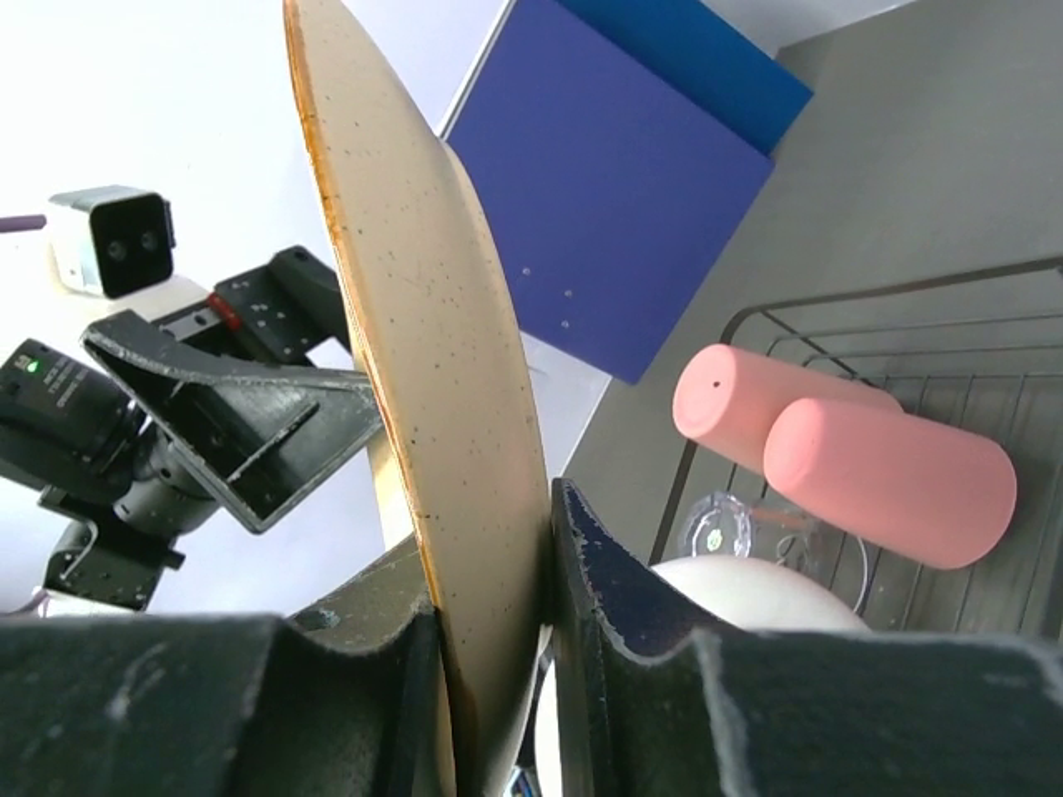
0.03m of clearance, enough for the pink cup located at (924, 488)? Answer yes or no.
No.
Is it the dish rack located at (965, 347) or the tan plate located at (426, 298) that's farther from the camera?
The dish rack, it's more distant.
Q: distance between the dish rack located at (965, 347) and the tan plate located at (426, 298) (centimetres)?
It's about 44.8cm.
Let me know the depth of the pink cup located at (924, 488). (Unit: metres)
Approximately 0.323m.
